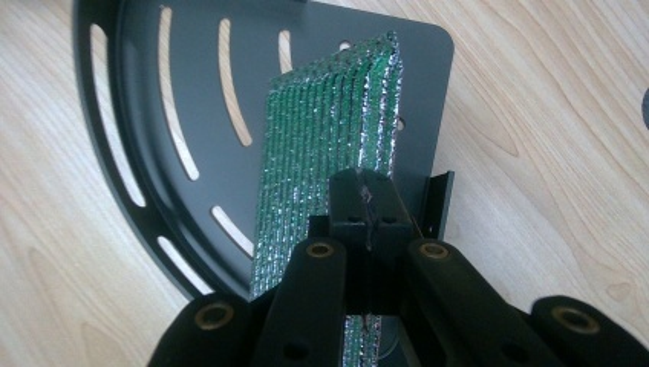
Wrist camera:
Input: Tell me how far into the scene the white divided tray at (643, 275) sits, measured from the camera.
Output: No white divided tray visible.
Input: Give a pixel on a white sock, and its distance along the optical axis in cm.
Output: Not in frame.
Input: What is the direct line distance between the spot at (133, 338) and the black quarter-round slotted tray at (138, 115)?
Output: About 14.2 cm.
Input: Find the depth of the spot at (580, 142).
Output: About 21.3 cm.
